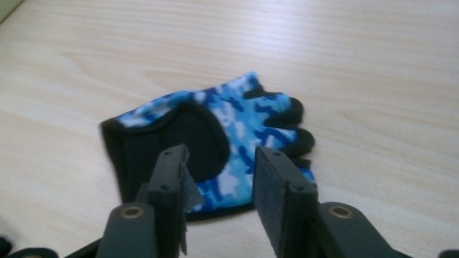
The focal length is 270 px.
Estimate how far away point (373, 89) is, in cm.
18.4
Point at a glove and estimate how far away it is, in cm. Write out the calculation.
Position in the image: (230, 117)
Edge pixels: (193, 92), (231, 212)
Apparent span = sqrt((231 - 193)^2 + (212 - 92)^2) = 126 px
Real span: about 8.0 cm
Depth = focal length * real span / apparent span = 270 * 8.0 / 126 = 17.1 cm
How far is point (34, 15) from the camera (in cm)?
28.1
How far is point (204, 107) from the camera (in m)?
0.173
